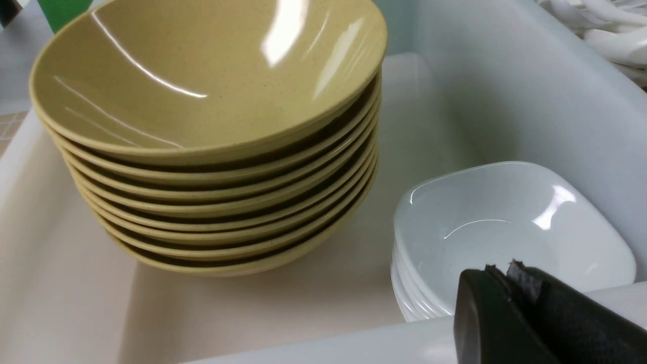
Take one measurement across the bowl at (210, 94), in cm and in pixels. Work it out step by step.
Real size ≈ 19.3 cm
Edge pixels: (29, 82), (368, 82)
Size in pixels = 368 - 29 = 339 px
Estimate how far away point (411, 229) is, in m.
0.286
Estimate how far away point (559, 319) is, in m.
0.088
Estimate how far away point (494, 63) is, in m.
0.408
